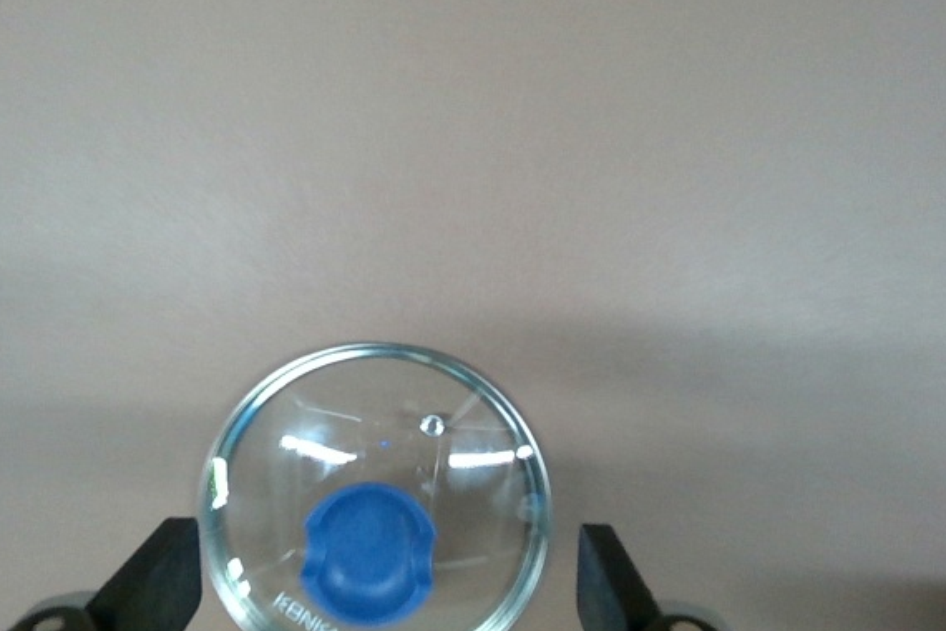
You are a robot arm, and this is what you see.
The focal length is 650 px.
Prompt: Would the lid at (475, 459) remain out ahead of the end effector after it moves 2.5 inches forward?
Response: Yes.

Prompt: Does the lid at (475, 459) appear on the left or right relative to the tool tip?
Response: Right.

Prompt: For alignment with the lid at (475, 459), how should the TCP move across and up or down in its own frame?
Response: Right by 1.3 inches / down by 0.9 inches.

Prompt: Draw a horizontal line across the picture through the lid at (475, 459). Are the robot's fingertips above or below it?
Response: Below.

